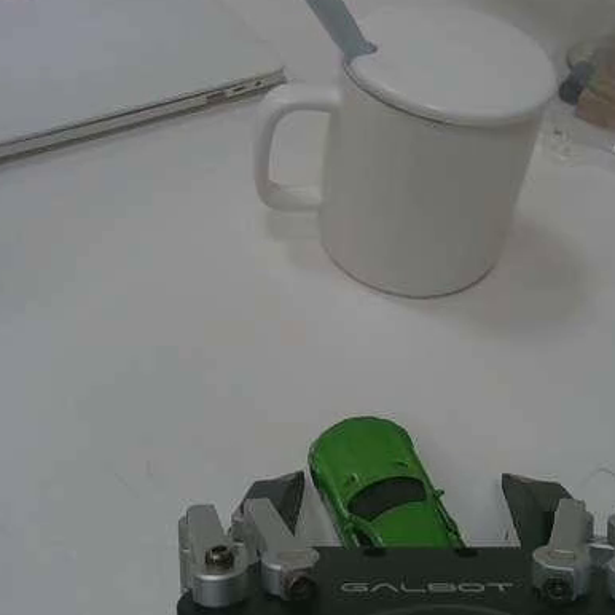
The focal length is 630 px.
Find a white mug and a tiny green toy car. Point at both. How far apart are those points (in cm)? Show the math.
White mug: pixel (416, 201), depth: about 24.9 cm
Tiny green toy car: pixel (370, 477), depth: about 21.4 cm
Offset across the image: about 10.5 cm
Depth offset = 24.9 - 21.4 = 3.5 cm
Total distance = sqrt(offset across the image^2 + depth offset^2) = sqrt(10.5^2 + 3.5^2) = 11.1 cm
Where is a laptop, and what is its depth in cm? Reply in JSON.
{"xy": [16, 59], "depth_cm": 34.2}
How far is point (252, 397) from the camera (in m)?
0.25
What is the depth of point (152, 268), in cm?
28.1
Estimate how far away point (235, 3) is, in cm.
43.2
